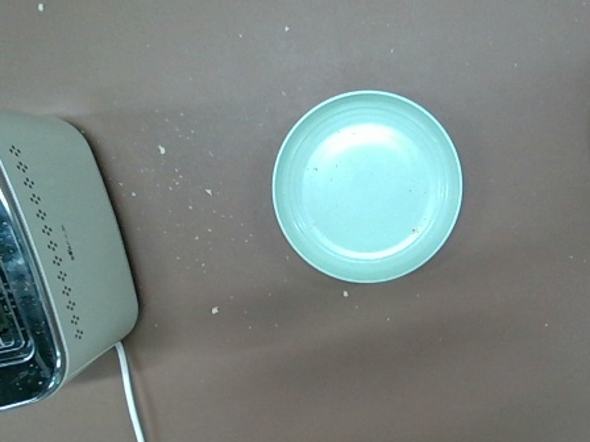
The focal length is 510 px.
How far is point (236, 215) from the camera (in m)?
0.561
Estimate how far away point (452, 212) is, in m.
0.544
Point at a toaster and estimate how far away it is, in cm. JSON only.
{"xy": [28, 295], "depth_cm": 39.8}
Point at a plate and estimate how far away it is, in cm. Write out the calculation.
Location: (368, 176)
Opposite edges: (367, 91), (367, 282)
Size in pixels = 282 - 91 = 191 px
Real size ≈ 19.8 cm
Depth = focal length · real size / size in pixels = 510 · 19.8 / 191 = 52.9 cm
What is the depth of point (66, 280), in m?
0.432
